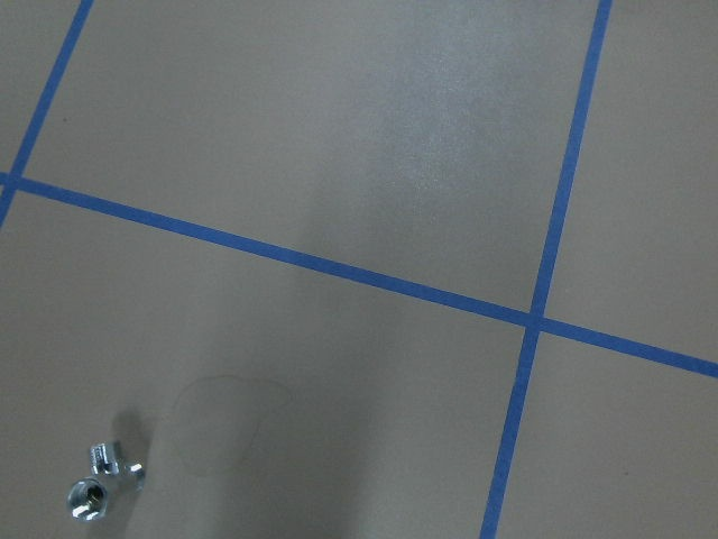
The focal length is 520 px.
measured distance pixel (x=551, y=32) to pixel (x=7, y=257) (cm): 45.0
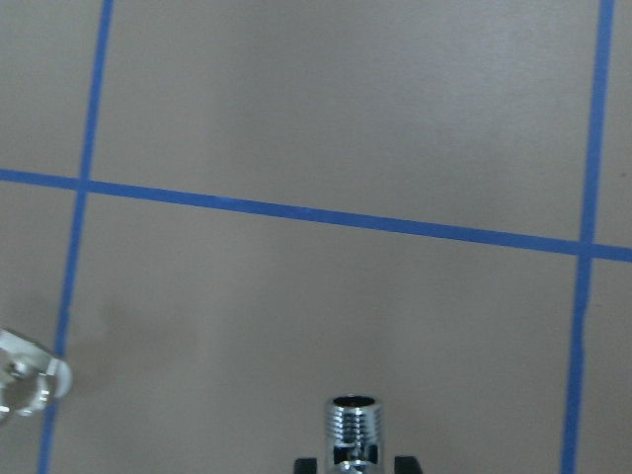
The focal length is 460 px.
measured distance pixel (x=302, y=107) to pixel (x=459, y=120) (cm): 12.4
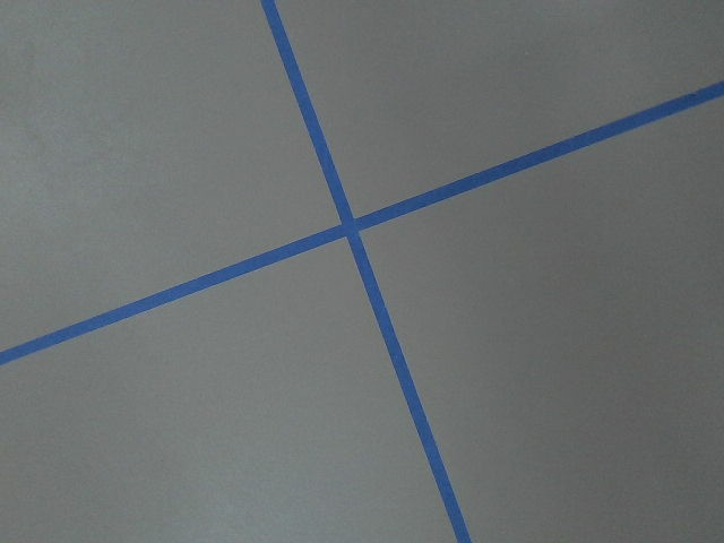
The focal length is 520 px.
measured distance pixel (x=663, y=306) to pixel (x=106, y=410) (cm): 44.4
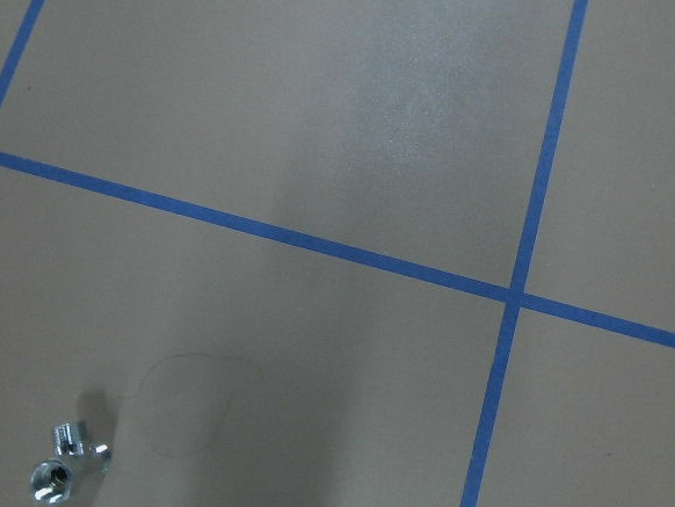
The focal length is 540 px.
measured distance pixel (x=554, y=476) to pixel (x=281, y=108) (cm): 31.5
